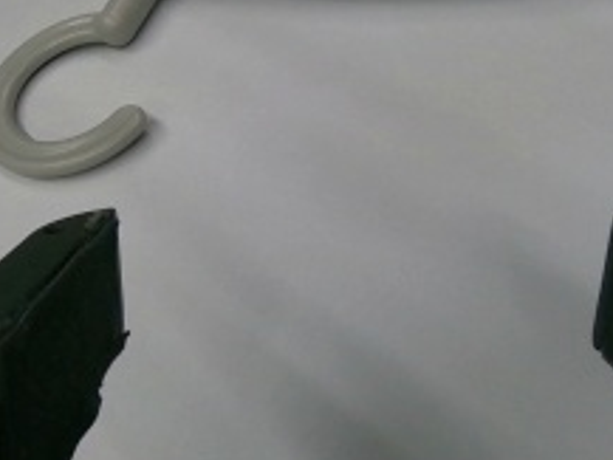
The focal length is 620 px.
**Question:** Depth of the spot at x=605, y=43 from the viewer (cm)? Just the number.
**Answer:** 18.8

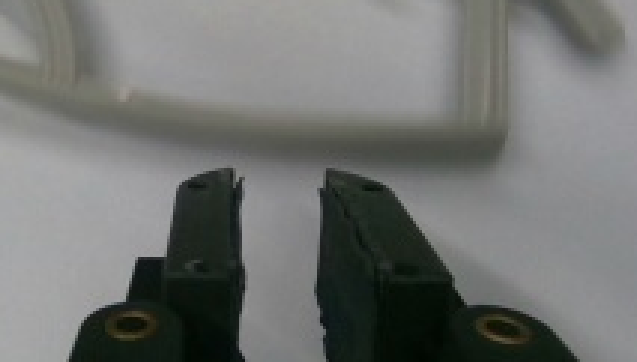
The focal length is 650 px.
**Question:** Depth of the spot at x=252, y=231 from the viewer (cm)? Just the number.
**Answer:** 15.3

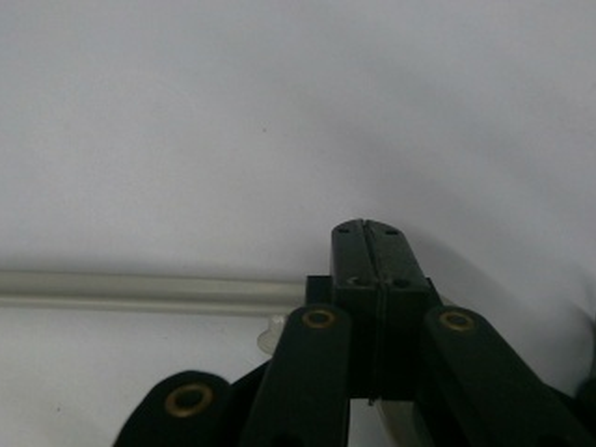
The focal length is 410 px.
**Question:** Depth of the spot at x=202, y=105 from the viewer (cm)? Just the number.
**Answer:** 14.6

